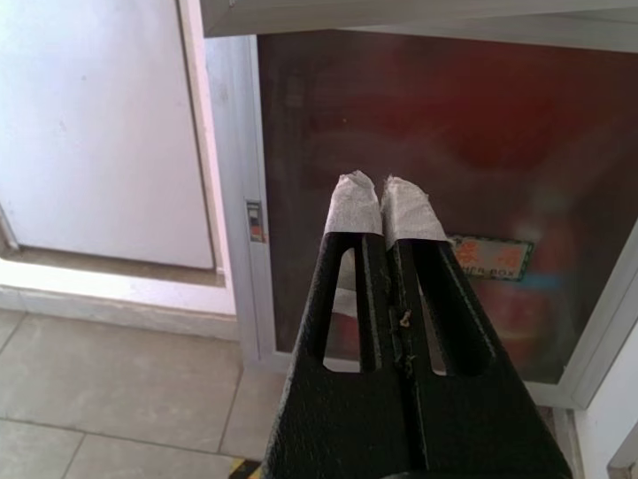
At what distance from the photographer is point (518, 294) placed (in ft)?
2.947

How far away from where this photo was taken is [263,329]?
3.535 feet

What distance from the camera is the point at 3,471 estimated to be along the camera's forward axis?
1.175 metres

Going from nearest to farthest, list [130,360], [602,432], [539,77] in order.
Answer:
1. [539,77]
2. [602,432]
3. [130,360]

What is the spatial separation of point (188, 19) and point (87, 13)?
0.179 meters

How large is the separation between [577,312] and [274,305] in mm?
505

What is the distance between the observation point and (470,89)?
2.286 ft

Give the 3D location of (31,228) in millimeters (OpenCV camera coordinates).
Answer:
(-663, -26, 1324)

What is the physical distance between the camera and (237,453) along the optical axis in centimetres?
119.3

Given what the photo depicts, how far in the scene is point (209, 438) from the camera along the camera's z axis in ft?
3.990

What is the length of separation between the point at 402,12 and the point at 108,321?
116.2cm

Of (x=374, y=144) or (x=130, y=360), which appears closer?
(x=374, y=144)

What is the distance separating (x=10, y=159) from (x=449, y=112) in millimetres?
941

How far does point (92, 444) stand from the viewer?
3.975ft

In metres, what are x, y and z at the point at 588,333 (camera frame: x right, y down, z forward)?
(0.430, 0.149, 0.906)

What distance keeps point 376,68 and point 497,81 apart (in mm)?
149

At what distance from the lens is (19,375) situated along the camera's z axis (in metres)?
1.328

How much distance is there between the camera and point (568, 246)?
817 millimetres

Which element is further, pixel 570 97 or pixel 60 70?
pixel 60 70

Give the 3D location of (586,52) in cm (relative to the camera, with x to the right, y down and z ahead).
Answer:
(30.7, -21.5, 64.0)

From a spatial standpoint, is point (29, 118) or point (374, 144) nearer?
point (374, 144)

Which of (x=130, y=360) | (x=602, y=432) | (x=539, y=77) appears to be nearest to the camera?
(x=539, y=77)

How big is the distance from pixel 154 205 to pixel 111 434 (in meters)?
0.491
